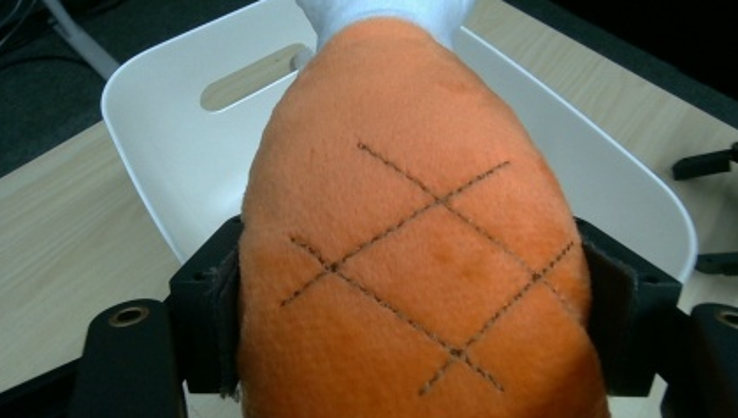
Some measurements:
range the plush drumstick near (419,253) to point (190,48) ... 21.6 cm
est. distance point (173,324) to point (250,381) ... 1.7 cm
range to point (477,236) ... 6.2 cm
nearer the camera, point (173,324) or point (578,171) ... point (173,324)
